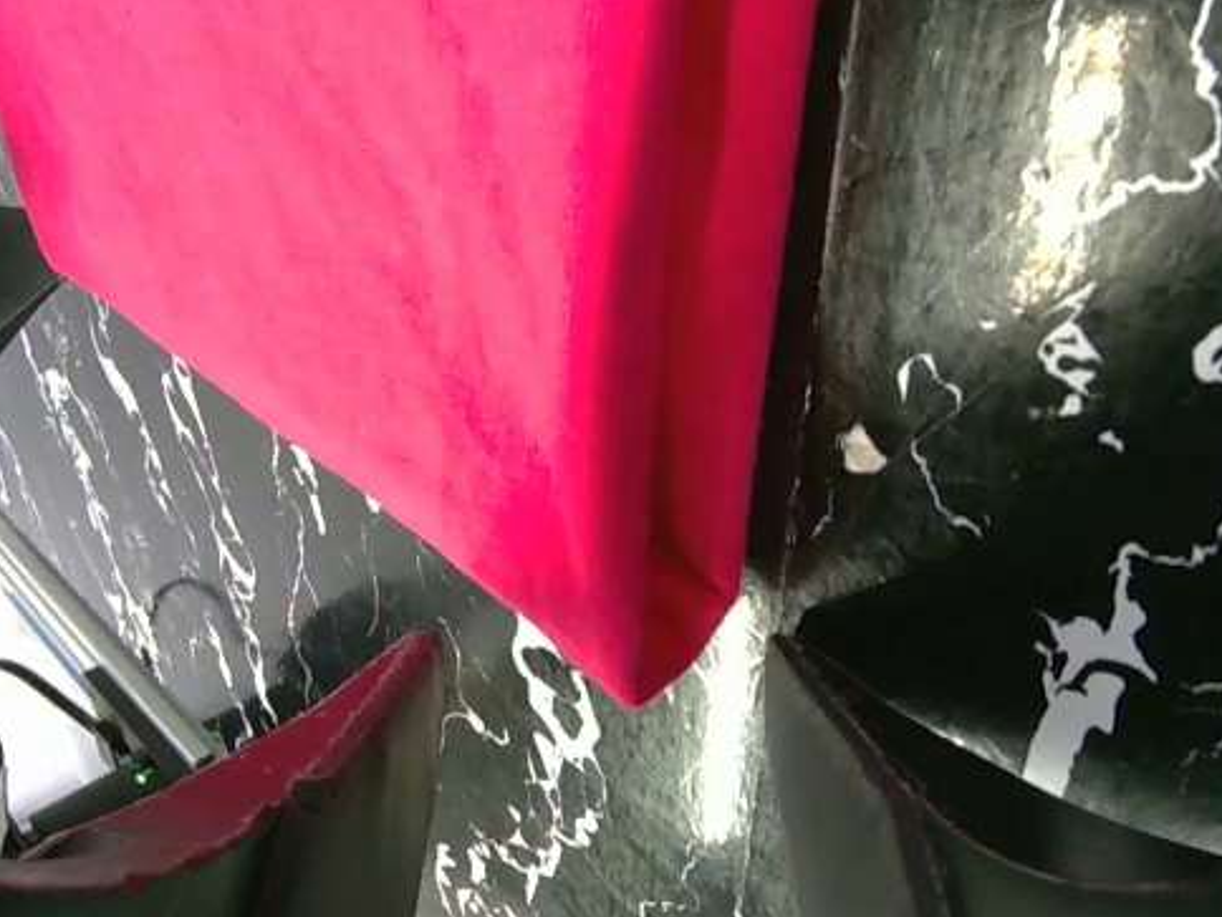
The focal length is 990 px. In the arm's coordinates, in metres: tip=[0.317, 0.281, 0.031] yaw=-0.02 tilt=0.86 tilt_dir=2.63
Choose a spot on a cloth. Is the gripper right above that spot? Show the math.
Cloth: pixel (438, 175)
Spot straight below the gripper: (601, 654)
Offset right in the image ≈ -0.024 m
Offset up in the image ≈ 0.067 m
Image right, in the arm's axes = (cos(yaw), sin(yaw)) = (cos(-0.02), sin(-0.02)) = (1.000, -0.020)
Image up, in the arm's axes = (-sin(yaw), cos(yaw)) = (0.020, 1.000)
Move = offset right · image right + offset up · image up = -0.024 · (1.000, -0.020) + 0.067 · (0.020, 1.000) = (-0.023, 0.067) m
Target = tip + move = (0.317, 0.281) + (-0.023, 0.067) = (0.294, 0.348) m
Distance to move = √((-0.023)² + 0.067²) = 0.071 m
Lined up (within 0.02 m)? 0.071 ≥ 0.02, so no
